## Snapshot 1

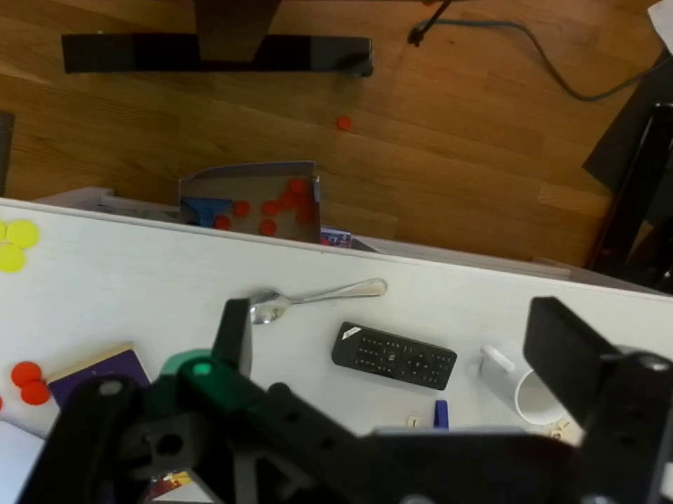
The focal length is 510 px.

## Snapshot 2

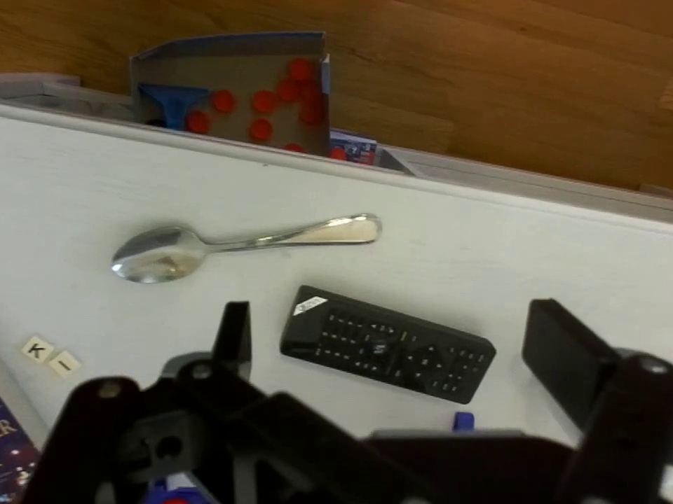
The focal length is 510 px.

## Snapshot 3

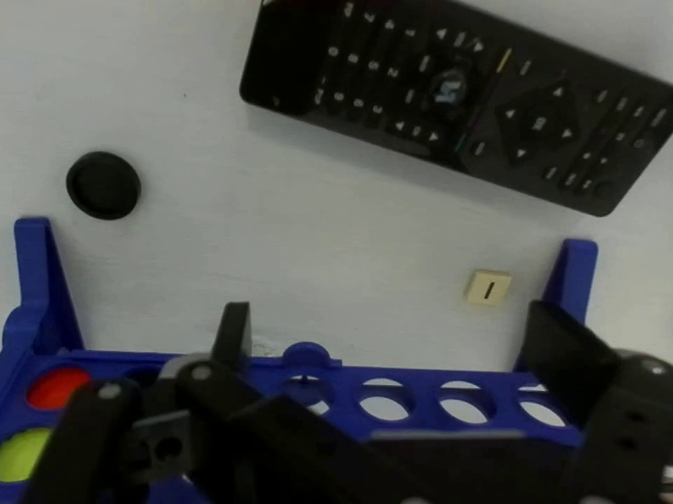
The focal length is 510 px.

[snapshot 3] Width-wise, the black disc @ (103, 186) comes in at 3.2 centimeters.
